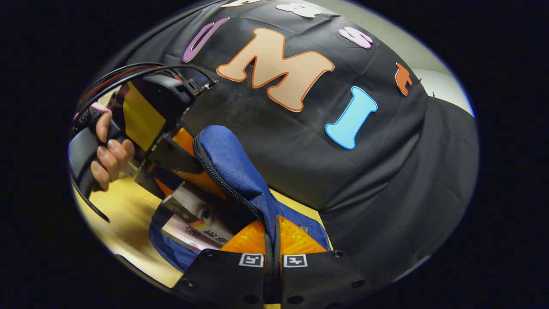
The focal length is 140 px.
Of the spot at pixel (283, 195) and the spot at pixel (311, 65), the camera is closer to the spot at pixel (311, 65).
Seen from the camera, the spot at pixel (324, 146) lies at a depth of 49.1 cm.
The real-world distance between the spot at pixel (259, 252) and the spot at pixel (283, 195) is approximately 50.0 cm.
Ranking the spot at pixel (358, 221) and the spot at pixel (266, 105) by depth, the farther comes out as the spot at pixel (358, 221).
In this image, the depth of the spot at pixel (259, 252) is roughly 6.9 cm.
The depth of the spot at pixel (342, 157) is 50.9 cm.
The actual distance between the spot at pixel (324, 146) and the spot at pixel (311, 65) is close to 34.6 cm.
